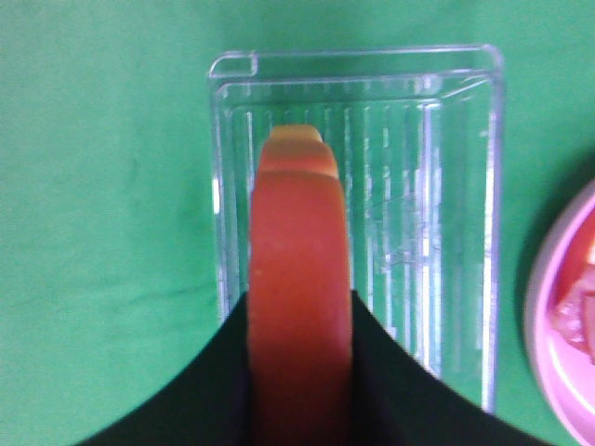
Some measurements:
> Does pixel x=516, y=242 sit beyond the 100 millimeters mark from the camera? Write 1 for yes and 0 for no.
1
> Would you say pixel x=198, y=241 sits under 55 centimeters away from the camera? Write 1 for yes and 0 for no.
1
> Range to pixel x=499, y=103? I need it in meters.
0.262 meters
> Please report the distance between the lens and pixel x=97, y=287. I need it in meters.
0.248 meters
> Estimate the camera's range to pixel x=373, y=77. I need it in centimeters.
24.9 centimeters
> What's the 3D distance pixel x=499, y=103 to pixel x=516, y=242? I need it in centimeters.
8.3 centimeters
